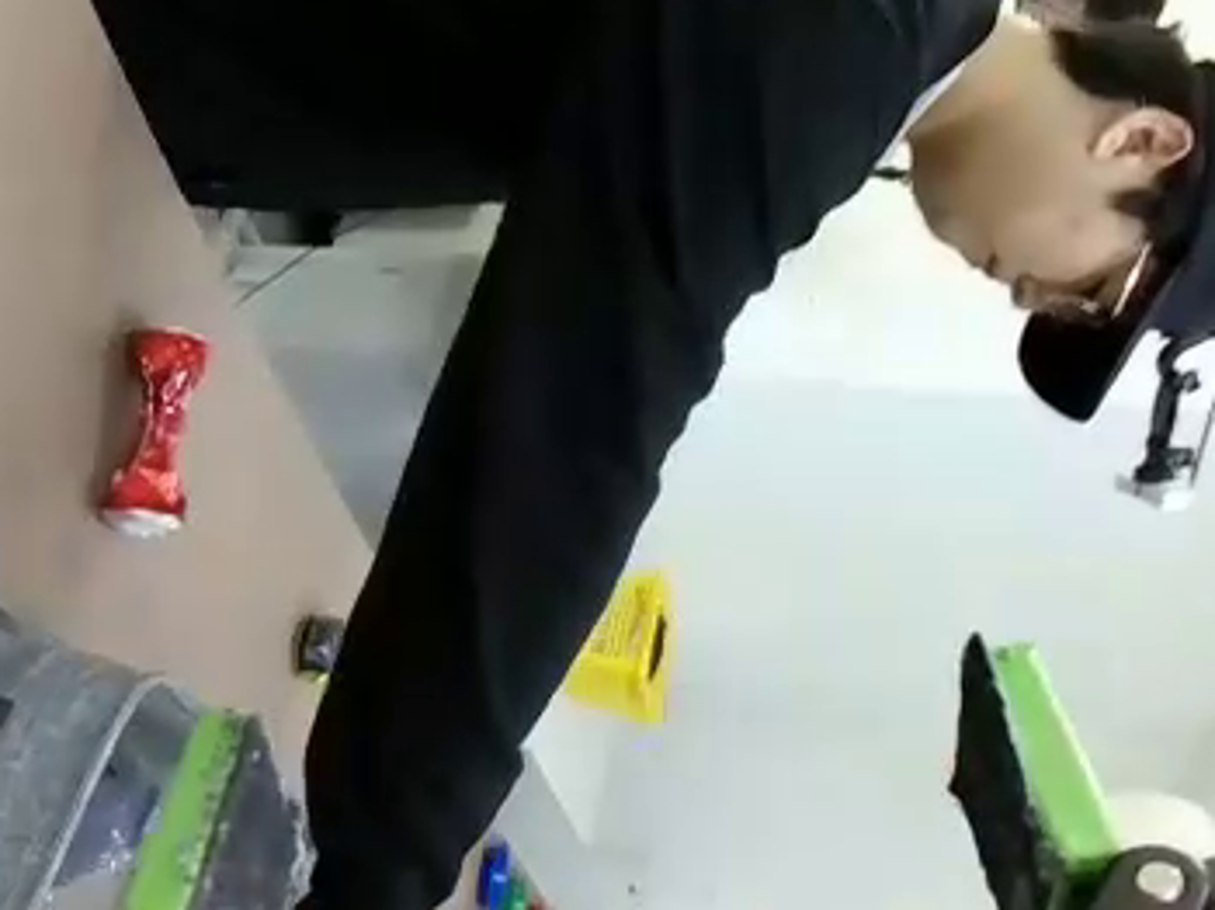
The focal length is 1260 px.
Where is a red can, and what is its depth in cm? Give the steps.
Position in the image: (154, 432)
Endpoints: (138, 533), (167, 330)
Apparent span = √((167 − 138)² + (533 − 330)²) = 205 px
Actual span ≈ 12.5 cm
Distance from the camera = focal length × actual span / apparent span = 1260 × 12.5 / 205 = 76.8 cm
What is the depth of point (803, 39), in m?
0.607
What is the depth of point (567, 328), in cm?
60.7
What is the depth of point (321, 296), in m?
2.536
